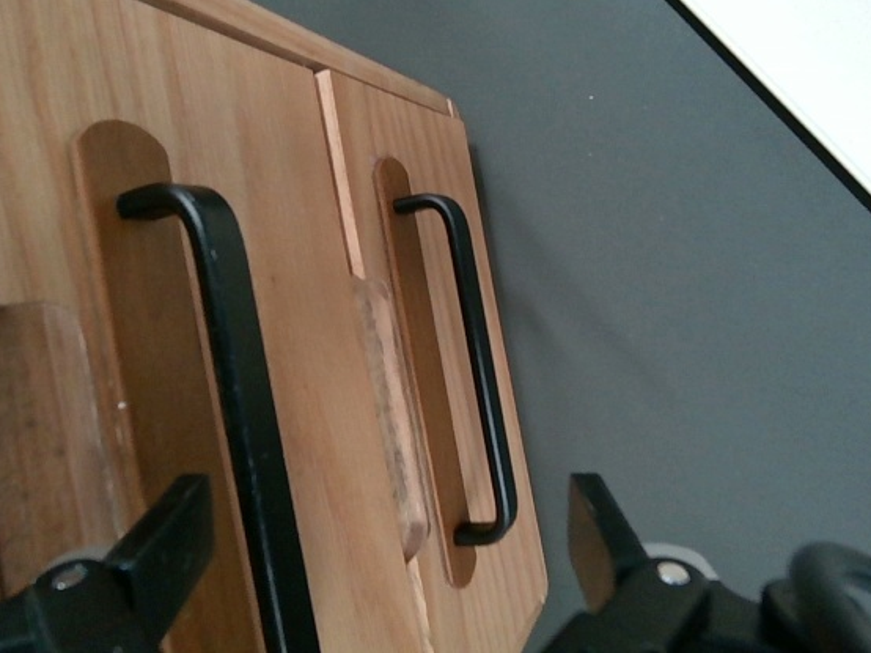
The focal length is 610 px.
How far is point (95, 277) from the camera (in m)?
0.15
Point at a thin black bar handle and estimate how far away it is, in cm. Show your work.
Location: (203, 211)
Edge pixels: (167, 185), (315, 623)
Size in the image = √((315 − 167)² + (623 − 185)²) = 462 px
True size ≈ 12.2 cm
Distance = focal length × true size ÷ size in the image = 610 × 12.2 ÷ 462 = 16.1 cm
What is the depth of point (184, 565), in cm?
12.7
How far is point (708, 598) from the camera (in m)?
0.09
